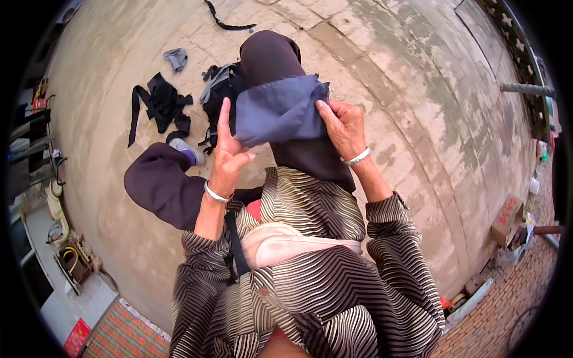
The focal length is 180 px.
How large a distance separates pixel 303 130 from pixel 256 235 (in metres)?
0.199

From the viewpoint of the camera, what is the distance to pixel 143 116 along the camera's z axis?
2.385 ft

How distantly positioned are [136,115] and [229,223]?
938mm

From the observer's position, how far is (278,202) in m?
0.336

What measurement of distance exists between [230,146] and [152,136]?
0.813 m

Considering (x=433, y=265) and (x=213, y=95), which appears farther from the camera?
(x=433, y=265)

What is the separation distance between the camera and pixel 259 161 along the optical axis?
2.659 ft

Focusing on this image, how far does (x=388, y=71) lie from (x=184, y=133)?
38.67 inches

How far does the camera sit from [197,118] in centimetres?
73.7

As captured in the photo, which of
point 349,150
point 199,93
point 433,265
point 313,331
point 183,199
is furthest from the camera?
point 433,265

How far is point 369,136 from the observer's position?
75.1 centimetres

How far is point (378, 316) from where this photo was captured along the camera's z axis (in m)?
0.139

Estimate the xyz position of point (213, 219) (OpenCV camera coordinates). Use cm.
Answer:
(-13.4, 7.1, 30.9)

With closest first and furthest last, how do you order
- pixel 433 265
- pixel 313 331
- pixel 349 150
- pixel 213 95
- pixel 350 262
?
pixel 313 331, pixel 350 262, pixel 349 150, pixel 213 95, pixel 433 265

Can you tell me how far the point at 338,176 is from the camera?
13.62 inches

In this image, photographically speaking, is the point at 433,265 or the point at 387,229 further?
the point at 433,265

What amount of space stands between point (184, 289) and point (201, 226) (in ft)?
0.412

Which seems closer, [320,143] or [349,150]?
[349,150]

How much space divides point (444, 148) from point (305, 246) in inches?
38.08

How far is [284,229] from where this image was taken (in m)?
0.305

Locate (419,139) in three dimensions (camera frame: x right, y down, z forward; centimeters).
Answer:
(65.4, -19.9, 72.2)

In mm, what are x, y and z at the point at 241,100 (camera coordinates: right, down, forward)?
(-84, -145, 304)

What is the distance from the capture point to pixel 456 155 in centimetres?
71.8
